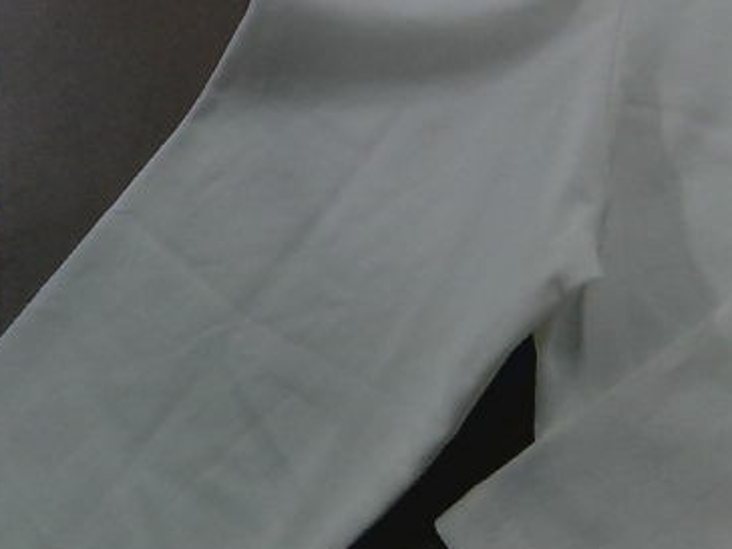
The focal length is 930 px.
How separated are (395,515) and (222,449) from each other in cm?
5.9

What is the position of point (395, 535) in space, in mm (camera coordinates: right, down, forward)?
(8, 74, 273)

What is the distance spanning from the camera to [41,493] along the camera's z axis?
315 millimetres

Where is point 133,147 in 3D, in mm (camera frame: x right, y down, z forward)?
(-84, -46, 330)

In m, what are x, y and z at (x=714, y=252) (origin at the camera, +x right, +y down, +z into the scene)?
(0.094, -0.006, 0.256)

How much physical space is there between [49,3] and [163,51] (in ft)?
0.199

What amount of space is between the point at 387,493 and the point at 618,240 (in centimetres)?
9.8

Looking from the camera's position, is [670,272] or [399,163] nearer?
[670,272]

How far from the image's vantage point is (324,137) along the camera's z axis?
0.996 feet

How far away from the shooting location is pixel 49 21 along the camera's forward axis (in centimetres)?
35.3

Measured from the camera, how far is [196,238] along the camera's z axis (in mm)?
314

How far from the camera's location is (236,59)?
0.320 meters

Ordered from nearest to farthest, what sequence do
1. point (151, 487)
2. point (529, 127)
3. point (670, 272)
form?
point (670, 272)
point (529, 127)
point (151, 487)

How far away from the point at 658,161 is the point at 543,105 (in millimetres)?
38

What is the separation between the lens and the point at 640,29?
27.3 centimetres

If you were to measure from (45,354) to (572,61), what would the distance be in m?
0.203

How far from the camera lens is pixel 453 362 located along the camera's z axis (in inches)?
10.80

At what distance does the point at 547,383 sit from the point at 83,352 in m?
0.157

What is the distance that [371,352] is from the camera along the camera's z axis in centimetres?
28.5

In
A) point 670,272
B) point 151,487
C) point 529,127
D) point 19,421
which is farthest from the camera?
point 19,421

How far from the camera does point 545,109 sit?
0.915ft

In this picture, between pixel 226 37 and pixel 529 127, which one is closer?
pixel 529 127

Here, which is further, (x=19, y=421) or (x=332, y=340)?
(x=19, y=421)
